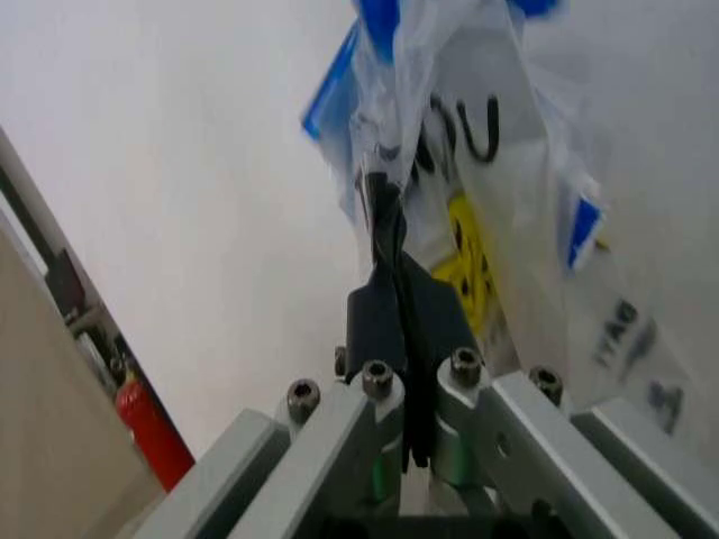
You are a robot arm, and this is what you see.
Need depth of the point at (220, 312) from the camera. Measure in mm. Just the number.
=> 591
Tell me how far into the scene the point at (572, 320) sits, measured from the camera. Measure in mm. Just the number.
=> 308
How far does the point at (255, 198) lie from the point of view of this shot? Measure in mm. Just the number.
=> 475
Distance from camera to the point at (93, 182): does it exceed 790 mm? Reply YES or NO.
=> NO
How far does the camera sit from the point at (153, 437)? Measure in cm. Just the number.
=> 83.1
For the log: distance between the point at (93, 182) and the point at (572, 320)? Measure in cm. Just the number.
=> 72.7
